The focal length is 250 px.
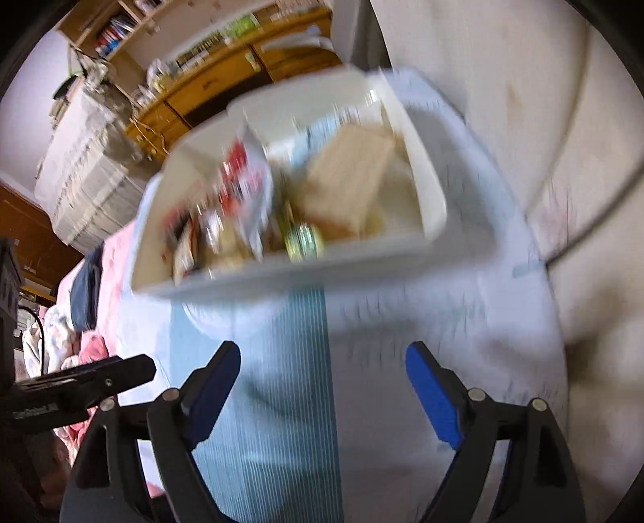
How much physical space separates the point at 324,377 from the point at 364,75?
0.345m

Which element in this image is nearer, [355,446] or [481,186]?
[355,446]

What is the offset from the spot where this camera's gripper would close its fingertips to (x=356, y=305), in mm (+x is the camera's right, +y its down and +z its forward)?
(29, -10, 97)

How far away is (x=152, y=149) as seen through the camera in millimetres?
978

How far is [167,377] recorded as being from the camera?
278 mm

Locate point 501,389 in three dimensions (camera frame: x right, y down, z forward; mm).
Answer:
(151, 96, 154)

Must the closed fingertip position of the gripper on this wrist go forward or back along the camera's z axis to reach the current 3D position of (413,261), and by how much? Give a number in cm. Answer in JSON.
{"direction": "forward", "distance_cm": 5.0}

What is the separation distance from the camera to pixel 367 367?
0.205m

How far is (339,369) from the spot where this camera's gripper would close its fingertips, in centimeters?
9.6

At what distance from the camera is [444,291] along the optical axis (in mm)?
201

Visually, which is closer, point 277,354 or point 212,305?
point 277,354

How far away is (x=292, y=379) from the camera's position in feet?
0.736

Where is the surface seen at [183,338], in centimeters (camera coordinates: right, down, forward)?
(-18.8, 8.3, 28.5)

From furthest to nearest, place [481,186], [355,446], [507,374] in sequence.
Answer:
[481,186]
[355,446]
[507,374]

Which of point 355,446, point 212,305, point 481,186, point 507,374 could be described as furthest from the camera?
point 212,305

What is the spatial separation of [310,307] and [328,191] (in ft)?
0.376

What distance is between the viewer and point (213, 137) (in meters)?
0.296

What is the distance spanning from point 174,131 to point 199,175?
1005mm

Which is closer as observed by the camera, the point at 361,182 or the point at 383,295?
the point at 361,182

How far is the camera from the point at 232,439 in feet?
0.727

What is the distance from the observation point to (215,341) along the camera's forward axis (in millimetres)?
267

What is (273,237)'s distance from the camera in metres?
0.196

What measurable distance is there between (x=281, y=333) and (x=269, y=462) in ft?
0.474

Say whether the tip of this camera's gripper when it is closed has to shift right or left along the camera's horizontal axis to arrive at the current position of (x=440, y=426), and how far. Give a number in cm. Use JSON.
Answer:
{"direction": "right", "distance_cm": 4.2}

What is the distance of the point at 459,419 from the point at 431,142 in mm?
298

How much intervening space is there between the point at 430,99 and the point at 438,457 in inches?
17.47

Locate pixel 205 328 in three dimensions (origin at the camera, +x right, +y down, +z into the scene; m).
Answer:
(-0.146, 0.064, 0.277)
